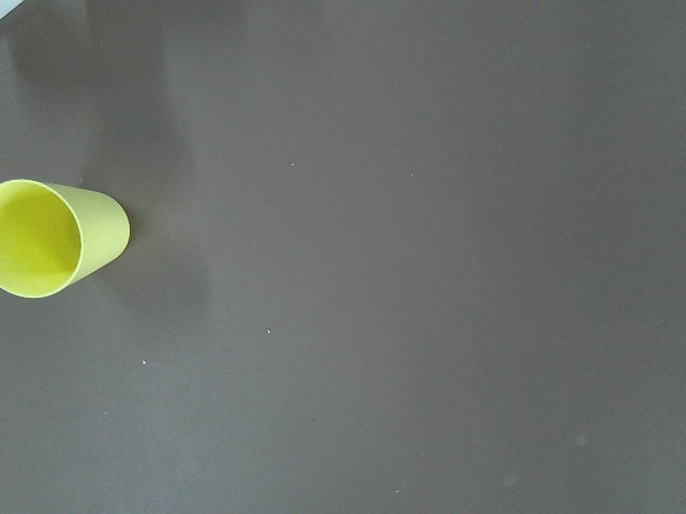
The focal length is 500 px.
### Check whether the distance from the camera to the surface at (249, 119) is below 200 mm.
Nope

### Report the depth value at the surface at (445, 419). (in mm)
396 mm

### For the surface at (331, 447) and the surface at (498, 86), whose distance to the camera is larger?
The surface at (331, 447)

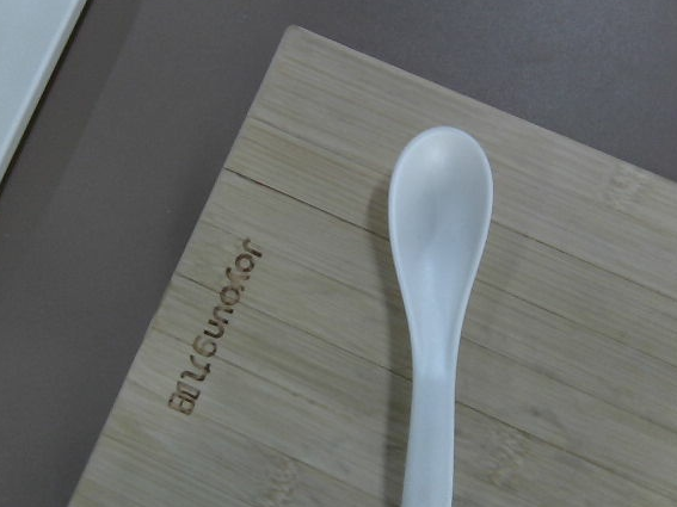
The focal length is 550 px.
### Check whether the distance from the camera to the surface at (533, 249) is below 90 mm.
Nope

### Report the depth value at the surface at (485, 458). (in mm)
204 mm

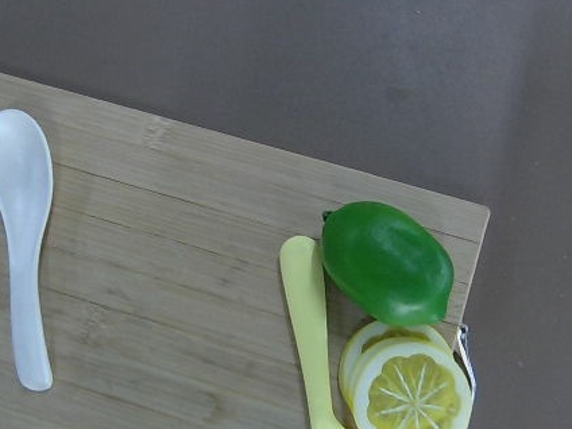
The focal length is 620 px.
### Check whether the distance from the camera to the surface at (394, 321) is below 100 mm.
Nope

### Report the depth value at the surface at (273, 108). (in mm)
358 mm

